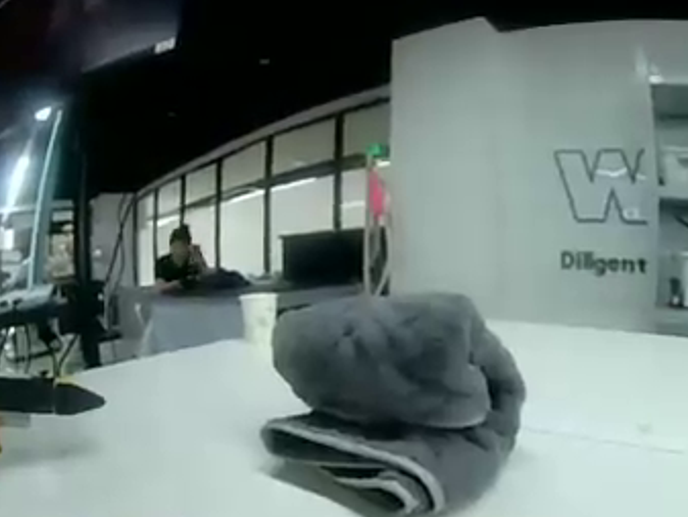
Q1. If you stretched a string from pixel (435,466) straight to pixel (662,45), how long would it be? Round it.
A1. 3.0 m

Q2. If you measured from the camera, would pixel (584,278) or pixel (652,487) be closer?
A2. Pixel (652,487)

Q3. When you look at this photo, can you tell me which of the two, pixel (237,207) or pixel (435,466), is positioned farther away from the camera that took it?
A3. Pixel (237,207)

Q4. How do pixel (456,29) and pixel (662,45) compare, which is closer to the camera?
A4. Pixel (662,45)

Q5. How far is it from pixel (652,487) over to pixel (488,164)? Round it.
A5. 2.6 m

